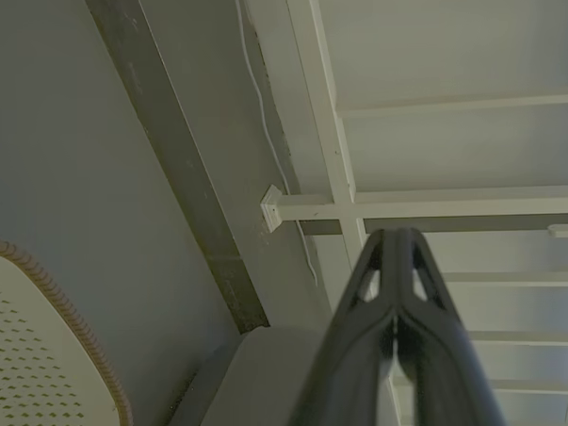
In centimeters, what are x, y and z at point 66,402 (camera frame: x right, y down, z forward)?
(-21.1, 18.7, 49.4)

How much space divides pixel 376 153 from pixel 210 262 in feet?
1.51

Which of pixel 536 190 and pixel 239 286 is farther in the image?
pixel 239 286

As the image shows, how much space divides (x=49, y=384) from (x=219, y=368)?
0.979ft

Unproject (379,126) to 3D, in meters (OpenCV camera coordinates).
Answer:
(0.214, -0.196, 1.021)

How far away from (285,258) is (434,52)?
0.54m

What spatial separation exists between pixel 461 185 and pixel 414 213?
0.906ft

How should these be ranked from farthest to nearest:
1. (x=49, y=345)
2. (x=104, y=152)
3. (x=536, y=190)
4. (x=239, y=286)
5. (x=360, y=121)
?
(x=360, y=121) → (x=239, y=286) → (x=536, y=190) → (x=104, y=152) → (x=49, y=345)

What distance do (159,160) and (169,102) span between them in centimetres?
10.5

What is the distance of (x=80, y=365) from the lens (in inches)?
18.42

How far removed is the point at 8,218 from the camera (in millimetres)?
547

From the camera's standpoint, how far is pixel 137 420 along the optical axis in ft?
2.32

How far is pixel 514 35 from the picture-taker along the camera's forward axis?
2.692ft

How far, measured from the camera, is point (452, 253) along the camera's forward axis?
110.1cm

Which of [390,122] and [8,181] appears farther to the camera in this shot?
[390,122]

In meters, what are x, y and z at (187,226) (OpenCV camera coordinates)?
(-0.159, 0.023, 0.831)

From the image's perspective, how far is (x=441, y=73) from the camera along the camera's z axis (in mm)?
912

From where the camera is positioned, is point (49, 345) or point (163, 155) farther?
point (163, 155)

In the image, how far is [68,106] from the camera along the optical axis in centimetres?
62.0

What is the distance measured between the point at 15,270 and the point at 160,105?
36.4 cm

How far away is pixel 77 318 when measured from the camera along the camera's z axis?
44.1 centimetres

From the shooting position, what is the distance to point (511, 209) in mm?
775

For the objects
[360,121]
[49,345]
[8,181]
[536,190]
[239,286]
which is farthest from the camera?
[360,121]
